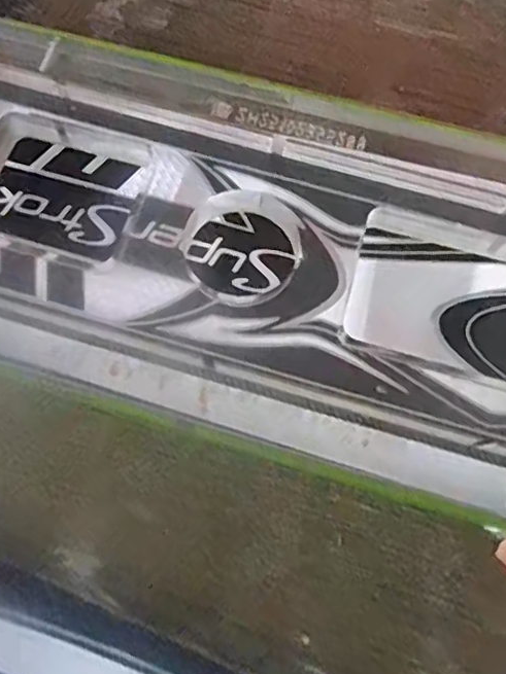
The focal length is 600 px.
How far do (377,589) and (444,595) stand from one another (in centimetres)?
2.1

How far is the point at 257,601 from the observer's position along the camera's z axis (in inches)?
7.90

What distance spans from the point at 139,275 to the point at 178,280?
1.4 cm

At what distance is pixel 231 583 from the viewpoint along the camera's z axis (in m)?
0.201

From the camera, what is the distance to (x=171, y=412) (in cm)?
20.3

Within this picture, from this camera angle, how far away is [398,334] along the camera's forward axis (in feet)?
0.727

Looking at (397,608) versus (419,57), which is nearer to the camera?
(397,608)

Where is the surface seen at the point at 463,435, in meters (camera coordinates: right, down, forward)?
(0.069, 0.031, 0.206)

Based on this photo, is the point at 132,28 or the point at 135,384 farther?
the point at 132,28

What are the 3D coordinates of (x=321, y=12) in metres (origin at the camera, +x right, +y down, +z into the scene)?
(0.031, -0.151, 0.263)

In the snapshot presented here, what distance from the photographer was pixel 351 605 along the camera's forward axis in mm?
201

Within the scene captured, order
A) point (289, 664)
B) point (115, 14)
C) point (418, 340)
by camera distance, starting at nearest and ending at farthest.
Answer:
point (289, 664) < point (418, 340) < point (115, 14)

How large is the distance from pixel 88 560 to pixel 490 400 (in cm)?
14.2

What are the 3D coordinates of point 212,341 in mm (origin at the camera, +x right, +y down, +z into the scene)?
(-14, 0, 210)

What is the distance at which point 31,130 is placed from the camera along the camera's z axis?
0.762 feet

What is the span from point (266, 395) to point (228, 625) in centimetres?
7.1

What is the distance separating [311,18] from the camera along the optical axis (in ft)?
0.858

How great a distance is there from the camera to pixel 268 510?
20.6 cm

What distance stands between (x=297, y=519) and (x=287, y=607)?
2.6cm

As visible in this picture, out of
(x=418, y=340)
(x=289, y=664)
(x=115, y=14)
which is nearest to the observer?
(x=289, y=664)

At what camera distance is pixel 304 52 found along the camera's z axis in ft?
0.846

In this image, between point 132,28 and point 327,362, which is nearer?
point 327,362

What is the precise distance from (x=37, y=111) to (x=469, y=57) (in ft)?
0.622
